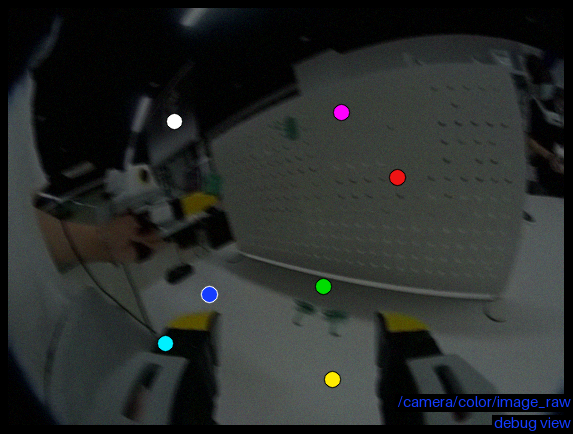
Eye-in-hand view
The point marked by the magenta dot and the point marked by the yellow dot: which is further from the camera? the point marked by the magenta dot
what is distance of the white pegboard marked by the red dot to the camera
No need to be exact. 264 millimetres
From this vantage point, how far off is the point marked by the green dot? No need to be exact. 399 millimetres
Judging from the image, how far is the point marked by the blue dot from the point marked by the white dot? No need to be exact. 739 millimetres
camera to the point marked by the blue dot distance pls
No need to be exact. 445 millimetres
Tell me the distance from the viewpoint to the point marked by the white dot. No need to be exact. 721 millimetres
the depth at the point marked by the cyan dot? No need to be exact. 66 millimetres
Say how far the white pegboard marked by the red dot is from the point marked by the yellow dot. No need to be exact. 299 millimetres
